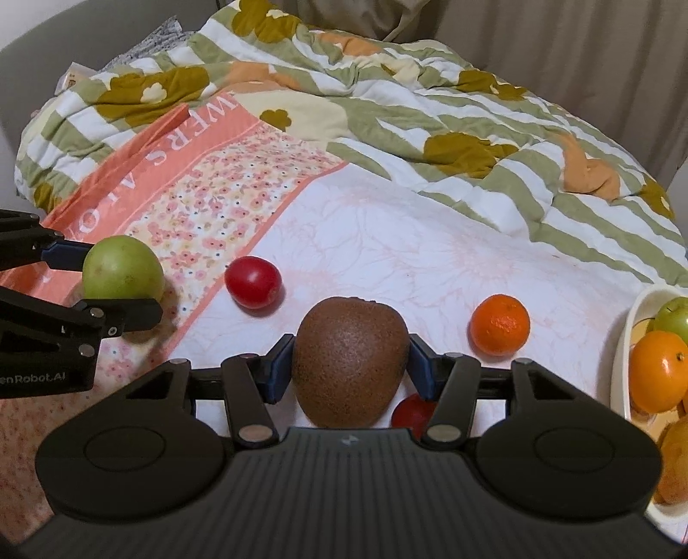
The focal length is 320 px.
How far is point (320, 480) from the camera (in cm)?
4.5
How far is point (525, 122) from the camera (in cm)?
71.3
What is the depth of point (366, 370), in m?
0.116
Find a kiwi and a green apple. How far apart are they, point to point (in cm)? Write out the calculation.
Kiwi: pixel (352, 344), depth ≈ 11.9 cm
Green apple: pixel (120, 266), depth ≈ 13.8 cm
Offset in the image plane ≈ 12.4 cm
Depth offset = 13.8 − 11.9 = 1.9 cm
Total distance = √(offset in the image plane² + depth offset²) = √(12.4² + 1.9²) = 12.5 cm
